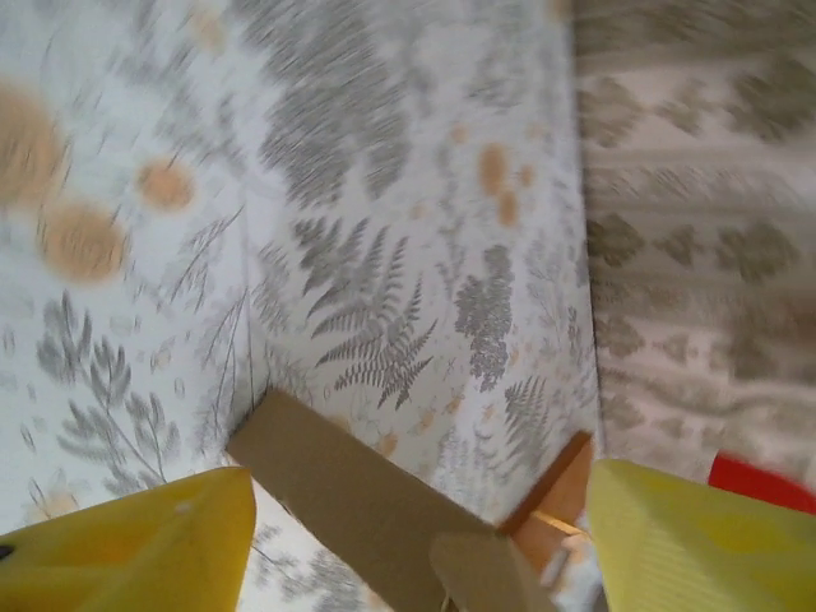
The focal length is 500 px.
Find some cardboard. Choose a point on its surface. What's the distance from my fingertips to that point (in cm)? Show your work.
Where the fingertips would meet: at (421, 488), depth ≈ 9.4 cm
Cardboard: at (415, 545), depth ≈ 18.1 cm
Forward = object depth − fingertip depth = 18.1 − 9.4 = 8.7 cm
Right of the fingertips ≈ -0.1 cm
Down from the fingertips ≈ 5.3 cm
Straight-line distance = √(forward² + right² + down²) = √(8.7² + (-0.1)² + 5.3²) = 10.2 cm
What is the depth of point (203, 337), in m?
0.228
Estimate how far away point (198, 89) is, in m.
0.206
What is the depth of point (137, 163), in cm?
19.4
